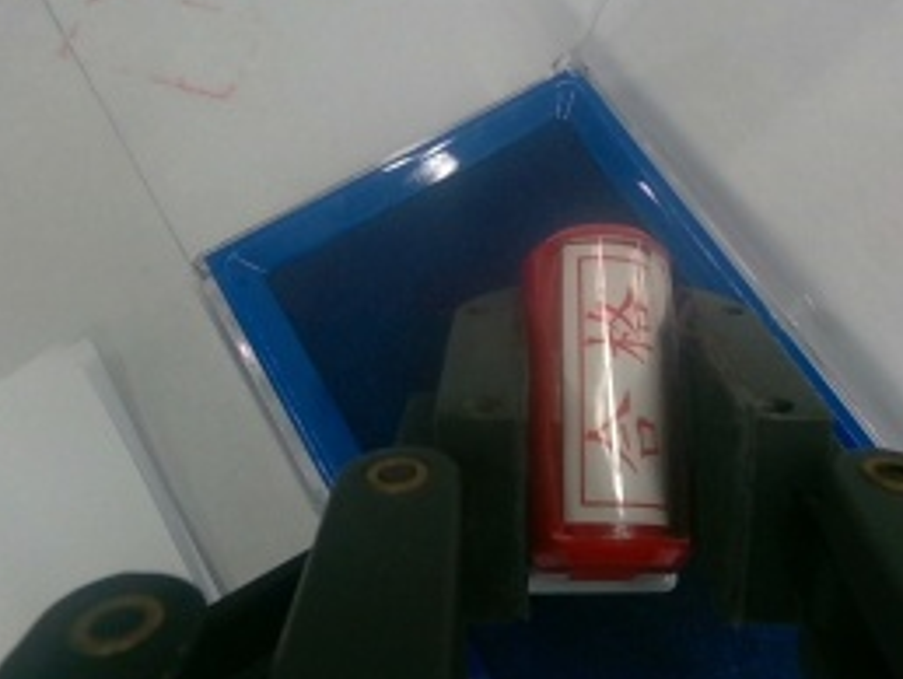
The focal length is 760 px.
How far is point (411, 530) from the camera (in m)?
0.063
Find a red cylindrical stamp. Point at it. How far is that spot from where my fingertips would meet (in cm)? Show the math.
Where the fingertips would meet: pixel (591, 358), depth ≈ 11.2 cm
Red cylindrical stamp: pixel (596, 271), depth ≈ 9.6 cm
Ahead = object depth - fingertip depth = 9.6 - 11.2 = -1.6 cm
Right of the fingertips ≈ -0.1 cm
Down from the fingertips ≈ -1.2 cm
Straight-line distance = √(ahead² + right² + down²) = √((-1.6)² + (-0.1)² + (-1.2)²) = 2.0 cm
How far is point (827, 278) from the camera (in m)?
0.160
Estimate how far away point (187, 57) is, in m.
0.175
